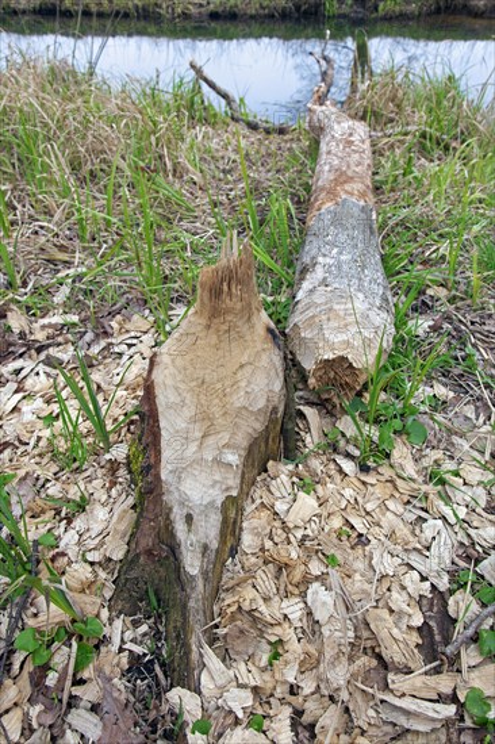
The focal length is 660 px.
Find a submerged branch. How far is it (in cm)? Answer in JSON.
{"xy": [236, 106], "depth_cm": 242.2}
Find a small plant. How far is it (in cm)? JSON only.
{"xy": [92, 403], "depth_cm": 97.1}
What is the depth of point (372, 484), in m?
1.005
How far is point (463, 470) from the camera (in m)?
1.022
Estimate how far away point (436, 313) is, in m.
1.299
